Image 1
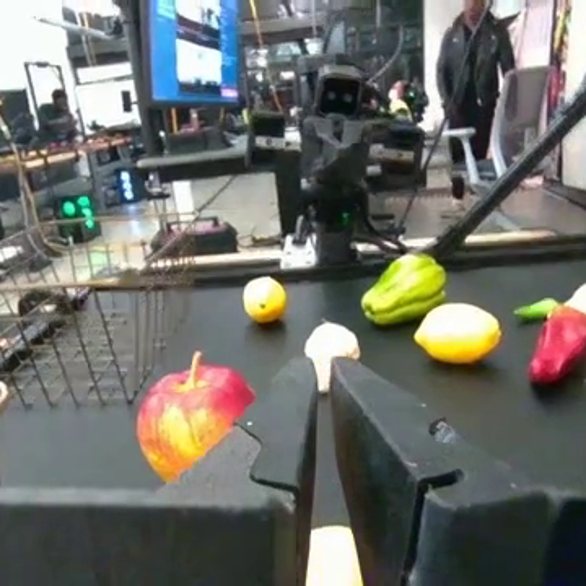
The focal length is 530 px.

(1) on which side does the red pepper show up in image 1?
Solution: right
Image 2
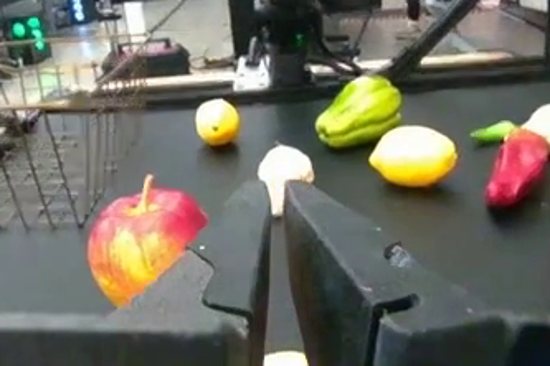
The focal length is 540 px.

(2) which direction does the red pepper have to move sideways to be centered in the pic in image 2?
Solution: left
